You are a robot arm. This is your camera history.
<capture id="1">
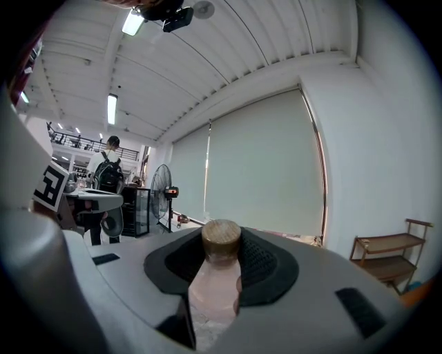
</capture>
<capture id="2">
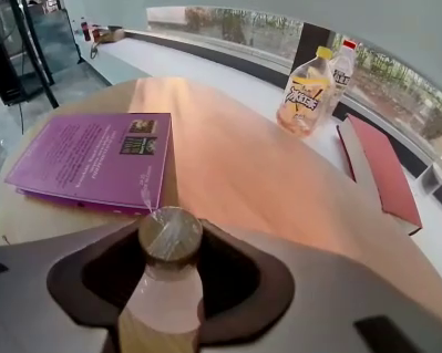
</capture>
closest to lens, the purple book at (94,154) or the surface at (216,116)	the purple book at (94,154)
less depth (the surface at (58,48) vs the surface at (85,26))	the surface at (85,26)
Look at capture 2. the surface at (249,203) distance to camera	0.2 metres
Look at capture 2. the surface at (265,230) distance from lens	0.2 metres
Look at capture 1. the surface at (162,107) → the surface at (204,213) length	2.6 metres
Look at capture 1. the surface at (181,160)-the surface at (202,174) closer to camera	the surface at (202,174)
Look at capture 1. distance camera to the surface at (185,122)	2.3 metres
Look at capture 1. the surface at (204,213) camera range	1.8 metres
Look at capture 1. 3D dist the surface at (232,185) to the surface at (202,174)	0.7 metres
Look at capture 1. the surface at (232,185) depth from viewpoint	1.6 metres
